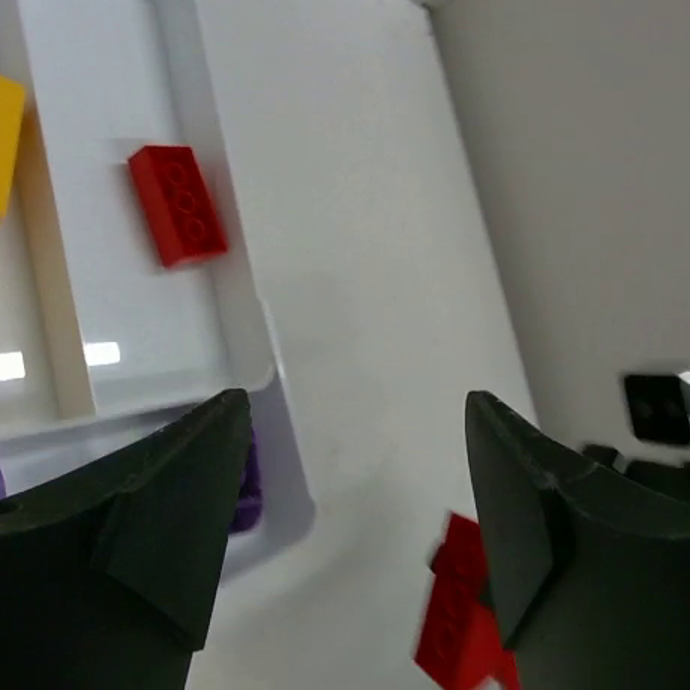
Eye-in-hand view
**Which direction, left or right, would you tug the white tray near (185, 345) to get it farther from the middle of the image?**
left

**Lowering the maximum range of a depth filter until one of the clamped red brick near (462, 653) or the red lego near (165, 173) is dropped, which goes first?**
the red lego

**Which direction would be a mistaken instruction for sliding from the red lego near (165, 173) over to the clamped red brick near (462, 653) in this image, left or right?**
left

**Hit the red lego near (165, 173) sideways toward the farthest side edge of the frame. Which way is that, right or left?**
right

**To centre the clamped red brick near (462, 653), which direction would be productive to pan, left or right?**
right

